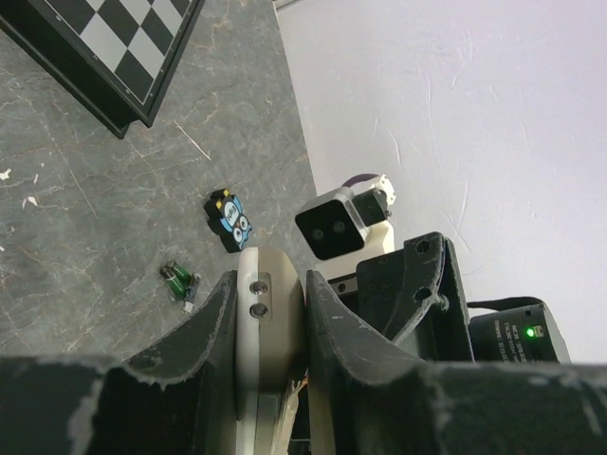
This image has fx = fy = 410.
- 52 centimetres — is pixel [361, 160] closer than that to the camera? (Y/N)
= N.
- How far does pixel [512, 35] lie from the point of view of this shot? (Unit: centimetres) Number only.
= 70.3
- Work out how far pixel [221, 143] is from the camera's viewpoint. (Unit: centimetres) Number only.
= 53.1
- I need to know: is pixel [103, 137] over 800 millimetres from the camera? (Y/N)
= N.
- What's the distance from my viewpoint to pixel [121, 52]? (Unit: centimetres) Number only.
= 34.1
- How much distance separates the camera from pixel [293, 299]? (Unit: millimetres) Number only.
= 120
